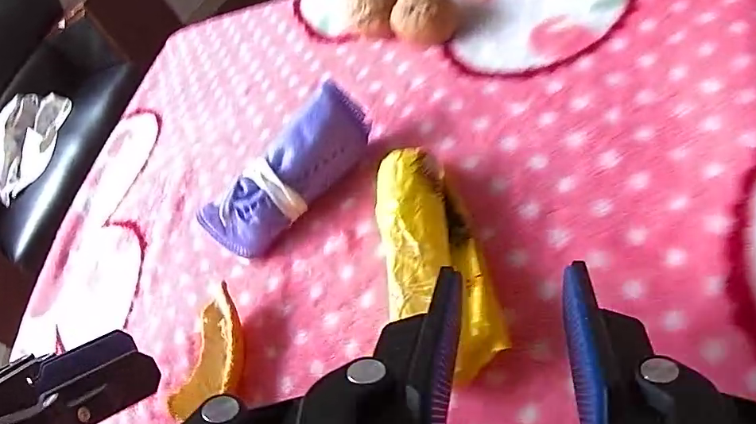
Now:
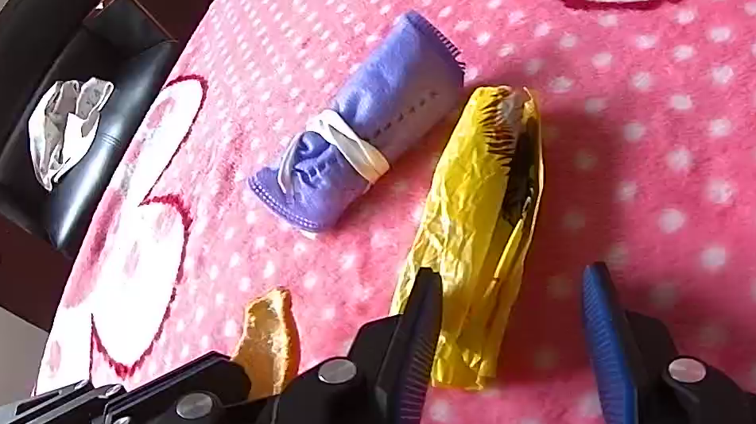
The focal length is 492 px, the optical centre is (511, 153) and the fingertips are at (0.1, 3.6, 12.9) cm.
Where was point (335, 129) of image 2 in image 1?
[264, 176]
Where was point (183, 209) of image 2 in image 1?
[139, 233]
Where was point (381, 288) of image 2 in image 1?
[298, 305]
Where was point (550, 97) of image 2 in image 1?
[438, 154]
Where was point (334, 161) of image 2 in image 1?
[263, 202]
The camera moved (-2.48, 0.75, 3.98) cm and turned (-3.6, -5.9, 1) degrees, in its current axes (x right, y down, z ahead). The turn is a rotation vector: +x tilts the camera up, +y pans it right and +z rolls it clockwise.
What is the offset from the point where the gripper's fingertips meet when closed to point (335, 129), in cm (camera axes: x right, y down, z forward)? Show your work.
In image 1: (264, 176)
Lens distortion: too large to triangulate
Depth ≈ 17.3 cm
Right of the camera ≈ -6.5 cm
Down from the camera ≈ -0.9 cm
Offset = (right, down, depth) - fingertips = (-6.5, -0.9, 17.3) - (0.1, 3.6, 12.9) = (-6.6, -4.5, 4.4) cm
Between the fingers? no
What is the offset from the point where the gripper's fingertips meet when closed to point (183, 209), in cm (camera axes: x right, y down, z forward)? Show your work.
In image 1: (139, 233)
Lens distortion: too large to triangulate
Depth ≈ 23.6 cm
Right of the camera ≈ -18.9 cm
Down from the camera ≈ 3.2 cm
Offset = (right, down, depth) - fingertips = (-18.9, 3.2, 23.6) - (0.1, 3.6, 12.9) = (-19.0, -0.4, 10.7) cm
Between the fingers? no
